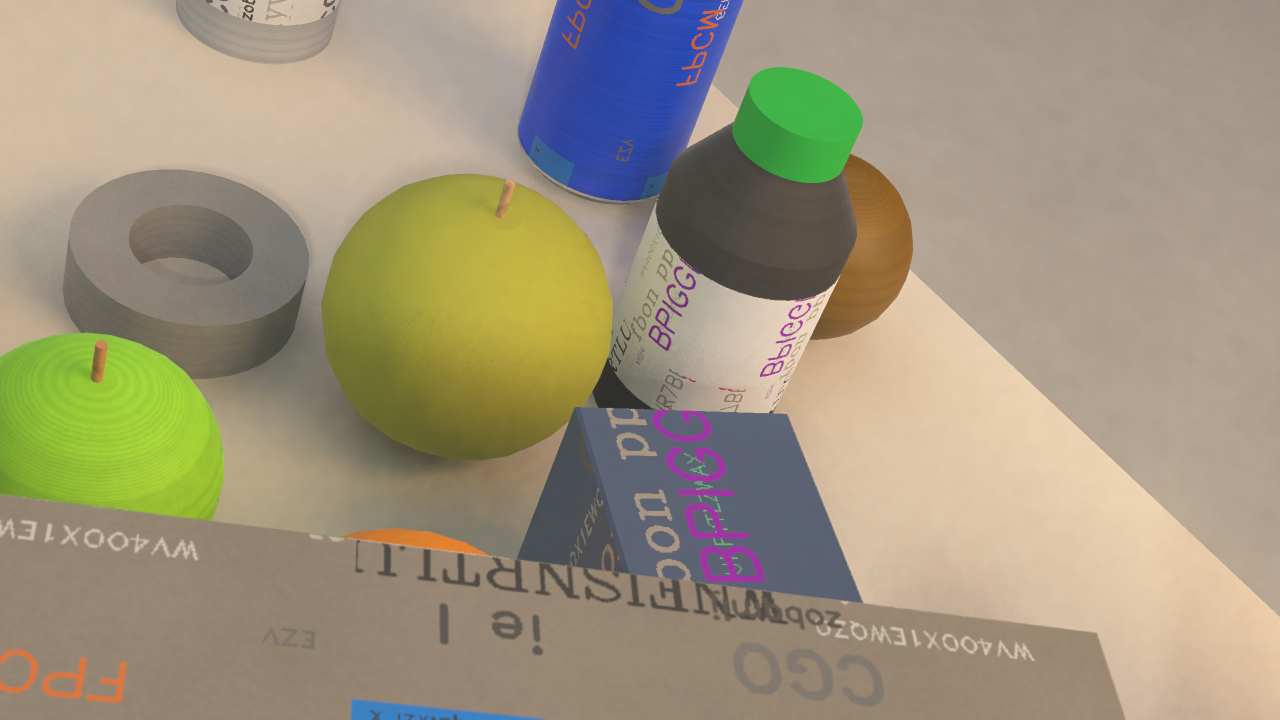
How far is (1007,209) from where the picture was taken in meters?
1.827

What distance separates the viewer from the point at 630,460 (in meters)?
0.399

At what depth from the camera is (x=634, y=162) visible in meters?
0.564

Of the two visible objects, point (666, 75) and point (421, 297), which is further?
point (666, 75)

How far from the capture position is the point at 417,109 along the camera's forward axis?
58.6cm

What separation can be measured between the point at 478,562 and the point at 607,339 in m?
0.256

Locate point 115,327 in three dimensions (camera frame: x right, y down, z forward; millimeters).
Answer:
(-132, -8, 464)

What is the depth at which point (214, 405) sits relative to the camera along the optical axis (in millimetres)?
469

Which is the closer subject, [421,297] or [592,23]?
[421,297]

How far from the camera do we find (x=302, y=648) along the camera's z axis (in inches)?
7.61

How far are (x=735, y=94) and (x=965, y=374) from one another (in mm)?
1291

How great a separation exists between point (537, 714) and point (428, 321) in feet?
0.804

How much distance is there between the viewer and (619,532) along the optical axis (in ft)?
1.254

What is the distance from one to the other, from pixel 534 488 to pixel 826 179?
11.0 centimetres

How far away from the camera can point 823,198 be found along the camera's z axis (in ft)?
1.504

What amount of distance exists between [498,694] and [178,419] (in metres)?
0.215

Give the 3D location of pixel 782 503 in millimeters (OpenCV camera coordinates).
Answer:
(31, 31, 403)

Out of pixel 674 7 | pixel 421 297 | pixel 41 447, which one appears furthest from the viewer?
pixel 674 7

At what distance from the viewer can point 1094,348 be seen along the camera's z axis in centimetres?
169.9

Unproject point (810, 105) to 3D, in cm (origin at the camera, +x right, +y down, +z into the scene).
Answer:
(4.2, -6.3, 45.5)

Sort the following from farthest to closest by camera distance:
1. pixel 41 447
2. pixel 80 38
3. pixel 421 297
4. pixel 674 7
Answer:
pixel 80 38 > pixel 674 7 > pixel 421 297 > pixel 41 447

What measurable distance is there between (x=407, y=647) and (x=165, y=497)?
0.204 meters

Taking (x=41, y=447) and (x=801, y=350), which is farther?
(x=801, y=350)
